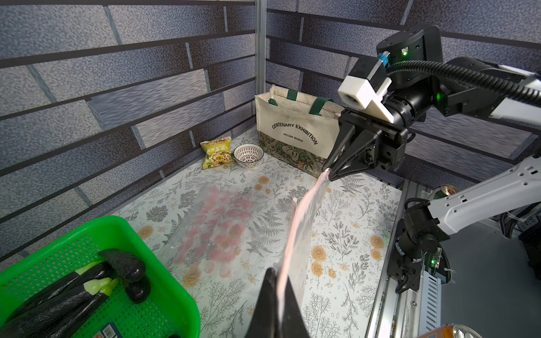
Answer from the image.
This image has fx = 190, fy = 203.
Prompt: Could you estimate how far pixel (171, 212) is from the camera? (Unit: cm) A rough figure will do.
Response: 58 cm

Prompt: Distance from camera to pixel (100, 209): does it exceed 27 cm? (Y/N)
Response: Y

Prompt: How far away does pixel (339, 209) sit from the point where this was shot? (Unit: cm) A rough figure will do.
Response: 63 cm

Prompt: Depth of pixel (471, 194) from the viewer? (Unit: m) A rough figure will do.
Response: 0.39 m

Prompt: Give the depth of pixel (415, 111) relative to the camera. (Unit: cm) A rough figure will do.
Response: 27 cm

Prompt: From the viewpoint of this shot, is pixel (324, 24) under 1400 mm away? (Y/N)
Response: Y

